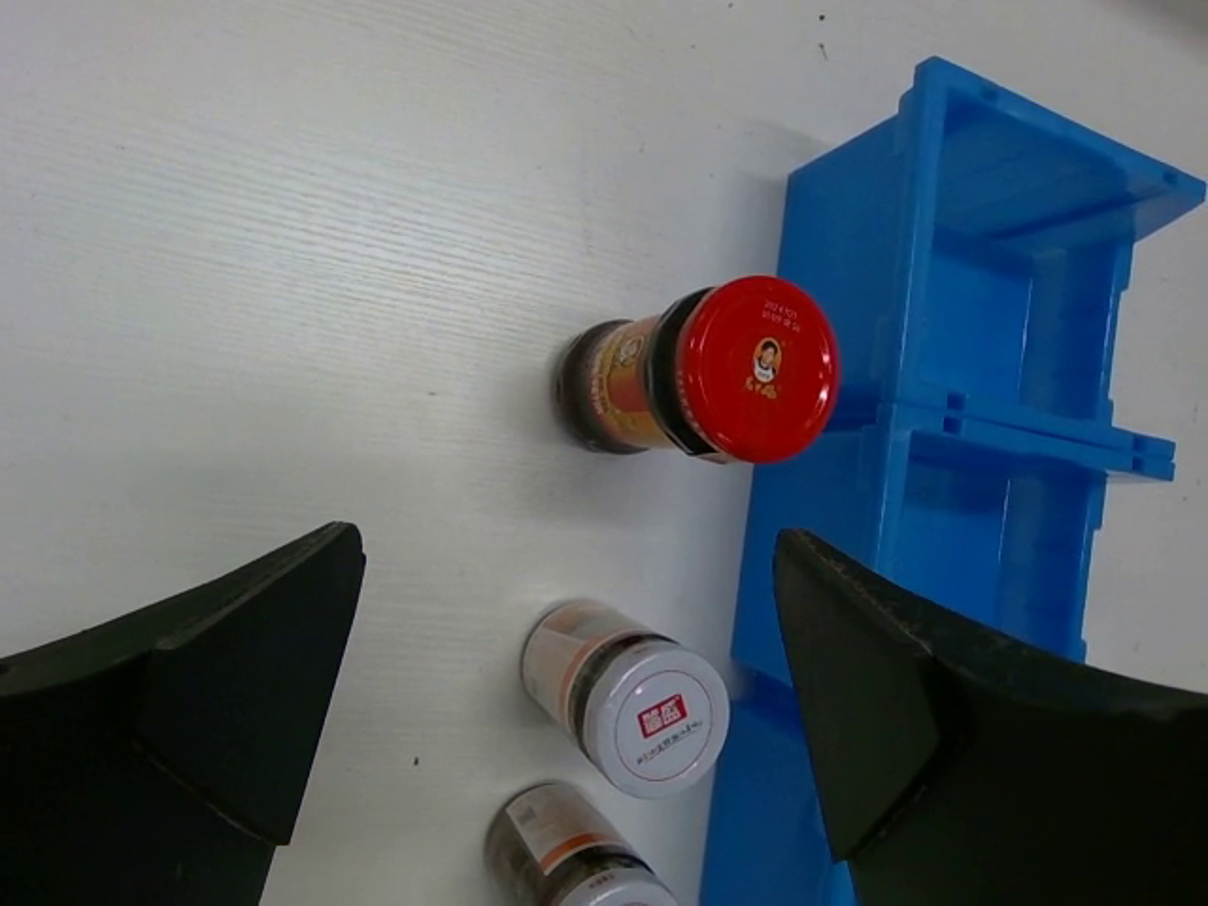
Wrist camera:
1. Estimate the physical length of the short condiment bottle seen at [638, 699] from the picture.
Approx. 4.0 inches
2. Estimate the short condiment bottle seen at [638, 699]'s real width, not how big it looks in the image.
Approx. 2.2 inches
3. Measure the cap seen at [757, 357] to the short condiment bottle seen at [638, 699], straight line.
Approx. 5.5 inches
